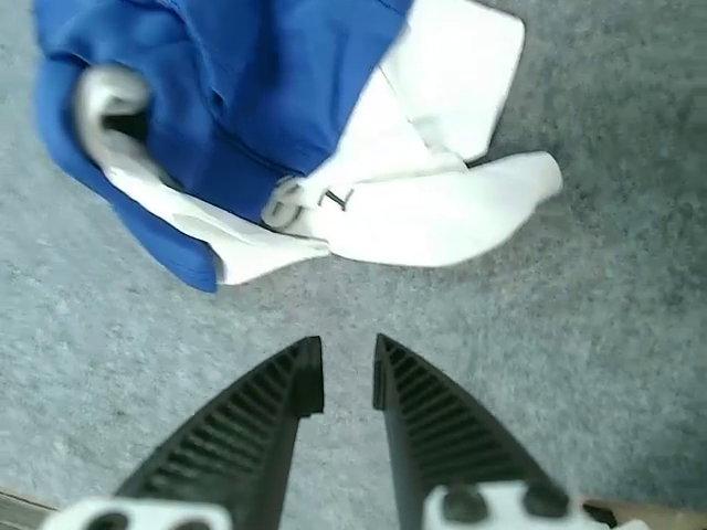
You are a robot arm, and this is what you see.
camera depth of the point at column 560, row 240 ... 25 cm
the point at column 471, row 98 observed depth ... 25 cm
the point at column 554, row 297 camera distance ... 25 cm
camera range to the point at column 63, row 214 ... 33 cm
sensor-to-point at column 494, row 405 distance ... 26 cm
